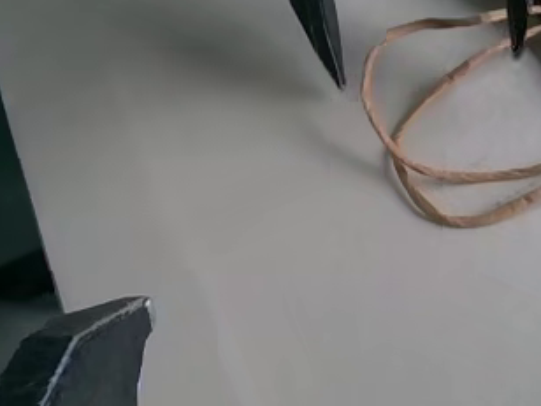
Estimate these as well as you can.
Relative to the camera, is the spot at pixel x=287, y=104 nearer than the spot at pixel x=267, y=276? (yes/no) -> no
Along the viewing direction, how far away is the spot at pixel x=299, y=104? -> The distance between the lens and the spot at pixel x=299, y=104 is 0.282 m.
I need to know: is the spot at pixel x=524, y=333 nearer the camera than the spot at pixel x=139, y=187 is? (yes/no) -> yes
